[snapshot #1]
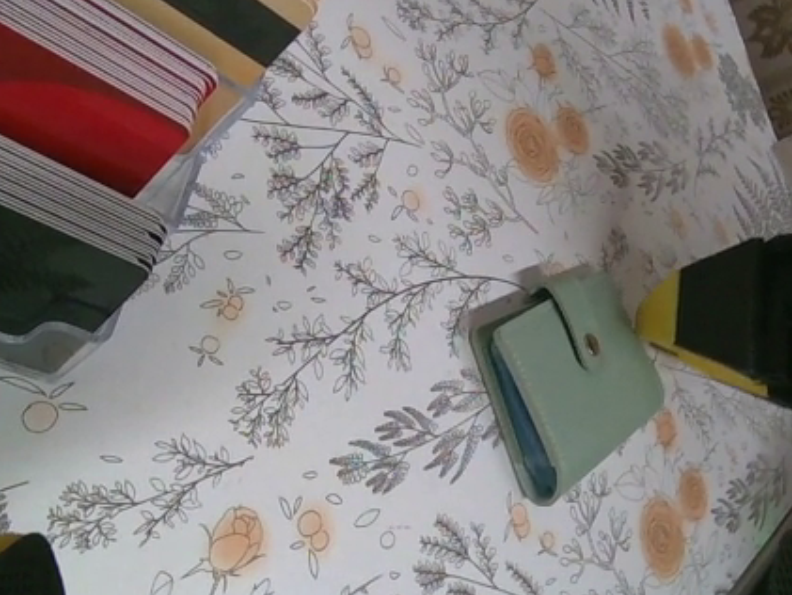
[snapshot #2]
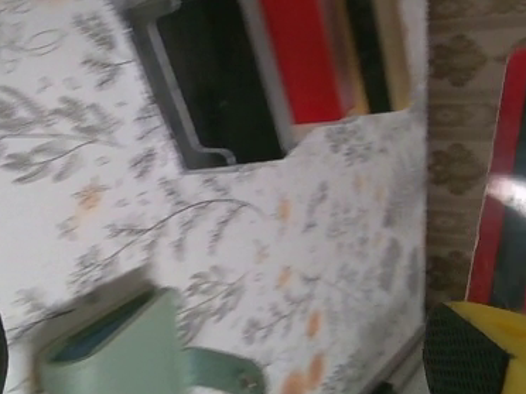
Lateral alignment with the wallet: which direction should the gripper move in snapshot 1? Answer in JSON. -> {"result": "right"}
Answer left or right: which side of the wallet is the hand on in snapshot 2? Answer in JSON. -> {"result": "right"}
